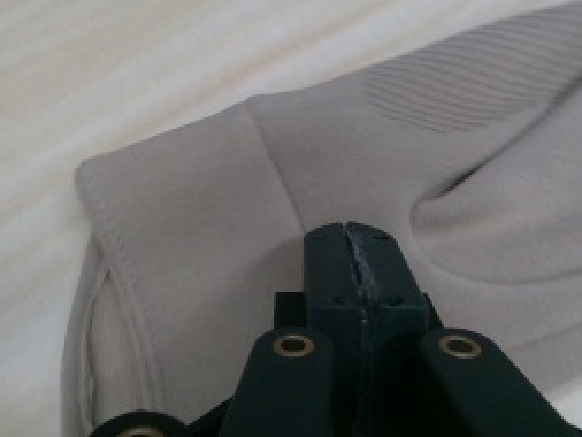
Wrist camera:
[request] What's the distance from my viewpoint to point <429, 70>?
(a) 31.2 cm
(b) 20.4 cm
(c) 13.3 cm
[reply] c
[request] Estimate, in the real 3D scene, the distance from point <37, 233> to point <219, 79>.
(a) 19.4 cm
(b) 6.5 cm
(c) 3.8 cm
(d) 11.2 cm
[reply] b
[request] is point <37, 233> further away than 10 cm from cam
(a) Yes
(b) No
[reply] a
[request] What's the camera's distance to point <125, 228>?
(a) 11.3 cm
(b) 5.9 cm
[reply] a
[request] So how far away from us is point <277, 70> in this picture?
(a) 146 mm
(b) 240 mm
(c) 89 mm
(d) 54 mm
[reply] a
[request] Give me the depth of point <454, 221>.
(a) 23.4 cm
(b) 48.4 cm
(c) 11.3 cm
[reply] c
